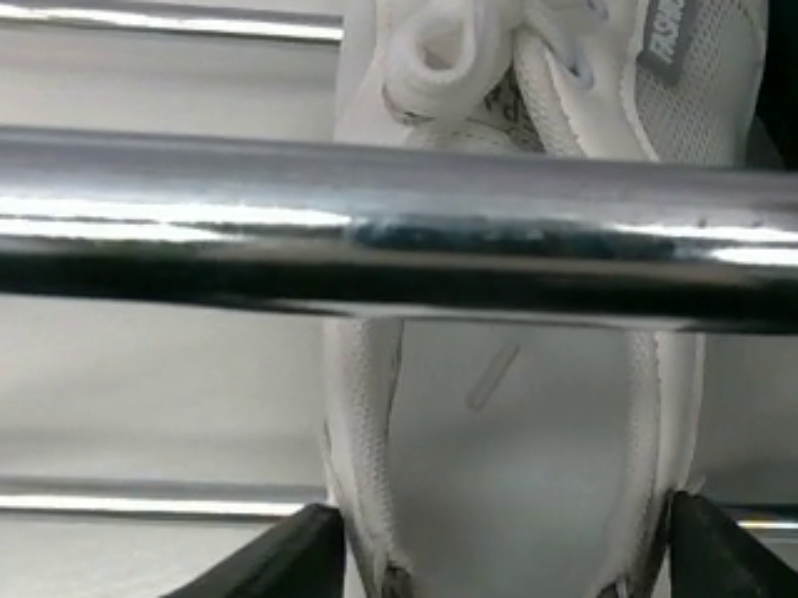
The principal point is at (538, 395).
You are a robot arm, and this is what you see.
Where does the white sneaker lie, in cm, relative to the point between the gripper's closed fingertips? Use camera axes x right, y down, z forward.
Answer:
(0.8, -8.0, 0.2)
